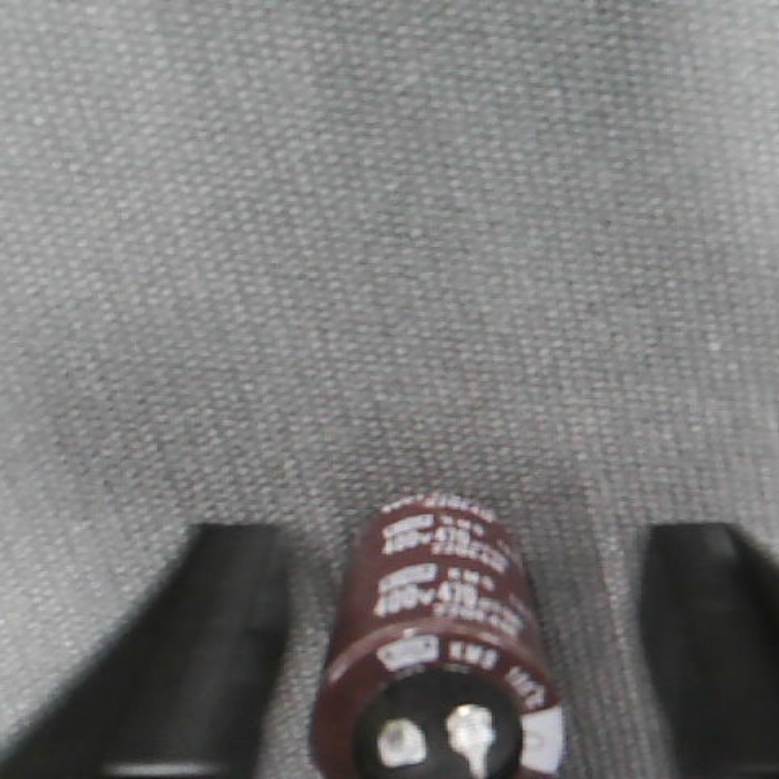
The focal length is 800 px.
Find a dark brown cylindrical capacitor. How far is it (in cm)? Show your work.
Location: (435, 635)
Edge pixels: (331, 636), (539, 636)
Size in pixels = 539 − 331 = 208 px
True size ≈ 2.5 cm
Depth = focal length × true size ÷ size in pixels = 800 × 2.5 ÷ 208 = 9.6 cm
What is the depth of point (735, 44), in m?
0.120
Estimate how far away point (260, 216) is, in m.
0.125
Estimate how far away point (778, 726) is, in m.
0.074
